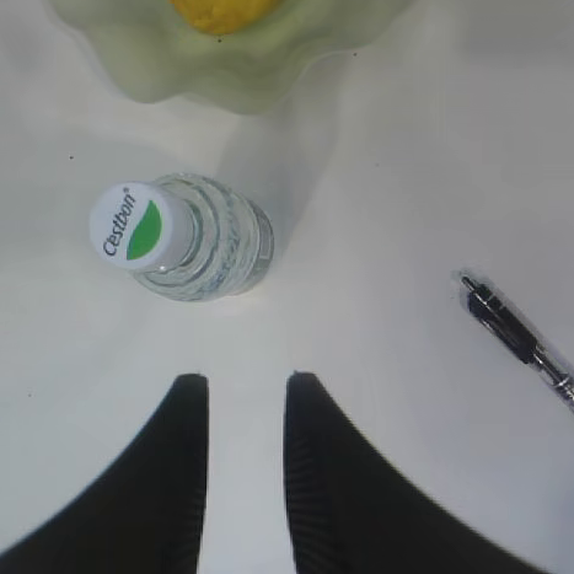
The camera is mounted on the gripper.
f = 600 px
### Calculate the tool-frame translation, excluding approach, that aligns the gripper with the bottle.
left 0.019 meters, up 0.000 meters

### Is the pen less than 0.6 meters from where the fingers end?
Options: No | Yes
Yes

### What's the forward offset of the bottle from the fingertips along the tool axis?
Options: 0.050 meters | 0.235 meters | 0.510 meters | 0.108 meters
0.108 meters

